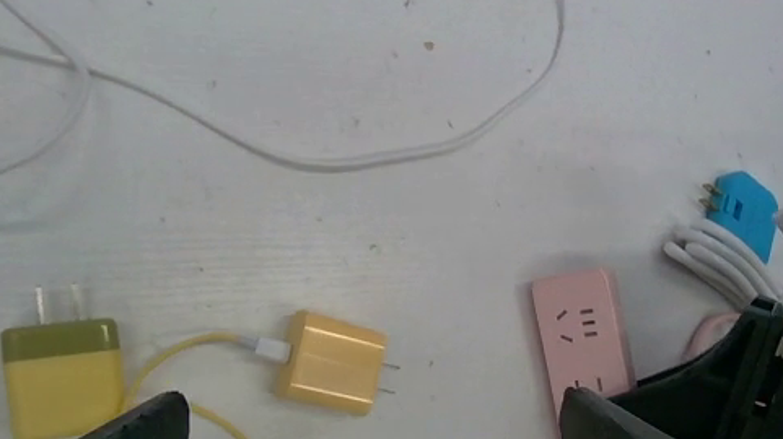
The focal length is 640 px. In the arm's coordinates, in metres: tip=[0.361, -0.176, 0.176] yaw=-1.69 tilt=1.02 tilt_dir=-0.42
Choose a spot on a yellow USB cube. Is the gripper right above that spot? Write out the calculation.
Yellow USB cube: pixel (62, 366)
Going straight down, the gripper lands at: (232, 382)
Offset right in the picture ~ -0.070 m
Offset up in the picture ~ 0.008 m
Picture right, in the arm's axes = (cos(yaw), sin(yaw)) = (cos(-1.69), sin(-1.69)) = (-0.119, -0.993)
Picture up, in the arm's axes = (-sin(yaw), cos(yaw)) = (0.993, -0.119)
Move = offset right * picture right + offset up * picture up = -0.070 * (-0.119, -0.993) + 0.008 * (0.993, -0.119) = (0.016, 0.069) m
New position = tip + move = (0.361, -0.176) + (0.016, 0.069) = (0.377, -0.107) m
Distance to move = sqrt(0.016**2 + 0.069**2) = 0.071 m
Lined up (within 0.02 m)? 0.071 >= 0.02, so no
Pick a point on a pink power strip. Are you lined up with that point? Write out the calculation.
Pink power strip: pixel (575, 304)
Going straight down, the gripper lands at: (232, 382)
Offset right in the picture ~ 0.200 m
Offset up in the picture ~ 0.045 m
Picture right, in the arm's axes = (cos(yaw), sin(yaw)) = (cos(-1.69), sin(-1.69)) = (-0.119, -0.993)
Picture up, in the arm's axes = (-sin(yaw), cos(yaw)) = (0.993, -0.119)
Move = offset right * picture right + offset up * picture up = 0.200 * (-0.119, -0.993) + 0.045 * (0.993, -0.119) = (0.021, -0.204) m
New position = tip + move = (0.361, -0.176) + (0.021, -0.204) = (0.382, -0.380) m
Distance to move = sqrt(0.021**2 + (-0.204)**2) = 0.205 m
Lined up (within 0.02 m)? 0.205 >= 0.02, so no
